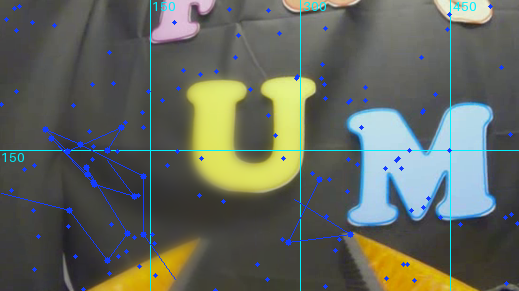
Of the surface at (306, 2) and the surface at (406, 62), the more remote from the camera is the surface at (306, 2).
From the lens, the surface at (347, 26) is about 27.8 inches away.
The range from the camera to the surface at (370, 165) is 25.9 inches.
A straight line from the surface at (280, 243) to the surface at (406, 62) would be 23.4 inches long.
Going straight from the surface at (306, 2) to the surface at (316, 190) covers 22.7 inches.
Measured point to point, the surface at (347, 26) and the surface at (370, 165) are 16.1 inches apart.
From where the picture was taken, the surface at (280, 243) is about 27.9 inches away.
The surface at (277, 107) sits 28.8 inches from the camera.
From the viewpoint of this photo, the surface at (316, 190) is 27.2 inches away.
